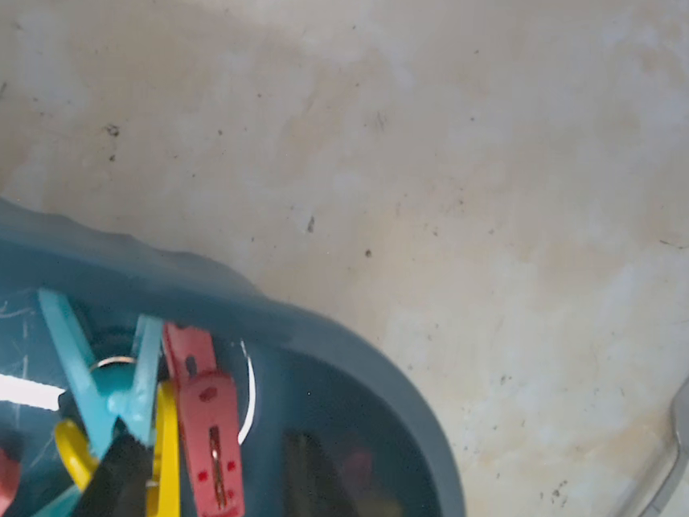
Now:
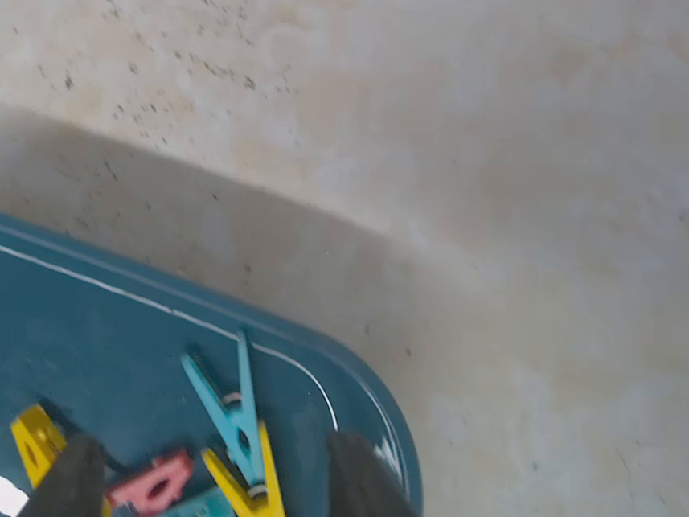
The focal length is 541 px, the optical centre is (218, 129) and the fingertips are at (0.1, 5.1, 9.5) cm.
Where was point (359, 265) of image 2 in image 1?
[309, 121]
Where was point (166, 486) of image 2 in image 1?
out of view
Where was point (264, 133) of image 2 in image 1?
out of view
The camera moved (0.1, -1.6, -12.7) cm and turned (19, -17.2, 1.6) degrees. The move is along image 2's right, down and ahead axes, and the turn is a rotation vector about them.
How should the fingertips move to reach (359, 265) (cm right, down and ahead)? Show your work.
In image 1: (309, 121)
Lens distortion: small
Without the rotation = (309, 121) rotated by (-19, 17.2, -1.6) degrees = (505, 312)
Disparity in x = 505 - 359 = 146 px
Pixels from centre = 505 - 218 = 287 px
Depth = (focal length × move right - pixels from centre × move ahead) / disparity = (541 × 0.1 - 287 × (-12.7)) / 146 = (54.1 - (-3644.9)) / 146 = 3699 / 146 = 25.3 cm
Right of the camera ≈ 6.6 cm
Down from the camera ≈ 5.9 cm
From the fingertips = (right, down, depth) - fingertips = (6.6, 5.9, 25.3) - (0.1, 5.1, 9.5) = (6.5, 0.8, 15.8) cm
Between the fingers? no
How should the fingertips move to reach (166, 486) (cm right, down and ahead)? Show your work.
In image 1: out of view, so can't triangulate
Estimated depth ≈ 23.0 cm
Right of the camera ≈ -2.2 cm
Down from the camera ≈ 14.1 cm
From the fingertips = (right, down, depth) - fingertips = (-2.2, 14.1, 23.0) - (0.1, 5.1, 9.5) = (-2.3, 9.0, 13.5) cm
Between the fingers? no
